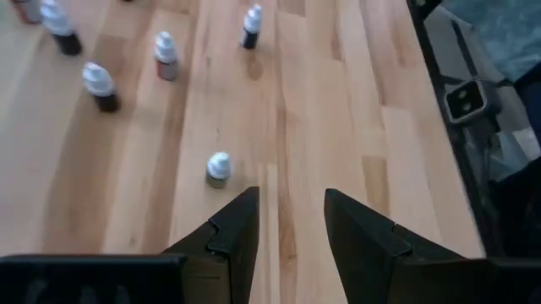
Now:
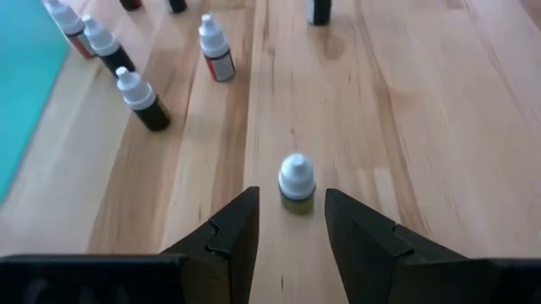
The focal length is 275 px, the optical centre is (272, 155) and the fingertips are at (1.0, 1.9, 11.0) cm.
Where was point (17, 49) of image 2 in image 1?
out of view
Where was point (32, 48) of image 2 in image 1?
out of view
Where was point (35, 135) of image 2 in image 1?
out of view
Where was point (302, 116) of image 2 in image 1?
[226, 119]
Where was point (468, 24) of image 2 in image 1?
[342, 74]
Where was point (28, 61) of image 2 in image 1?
out of view
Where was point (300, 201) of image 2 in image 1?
[220, 181]
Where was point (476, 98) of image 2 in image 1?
[334, 128]
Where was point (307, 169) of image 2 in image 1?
[229, 163]
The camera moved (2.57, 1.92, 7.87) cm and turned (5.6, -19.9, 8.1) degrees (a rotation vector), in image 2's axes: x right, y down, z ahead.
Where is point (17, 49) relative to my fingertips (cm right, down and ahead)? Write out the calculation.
Same point in image 1: out of view, so can't triangulate
Depth ≈ 19.4 cm
Right of the camera ≈ -18.2 cm
Down from the camera ≈ -7.6 cm
From the fingertips = (right, down, depth) − fingertips = (-18.2, -7.6, 19.4) − (1.0, 1.9, 11.0) = (-19.2, -9.5, 8.4) cm
If I closed now, would that point be between the fingertips? no
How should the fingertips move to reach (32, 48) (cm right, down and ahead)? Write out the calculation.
Same point in image 1: out of view, so can't triangulate
Depth ≈ 20.6 cm
Right of the camera ≈ -18.2 cm
Down from the camera ≈ -8.1 cm
From the fingertips = (right, down, depth) − fingertips = (-18.2, -8.1, 20.6) − (1.0, 1.9, 11.0) = (-19.2, -10.0, 9.6) cm
If I closed now, would that point be between the fingertips? no
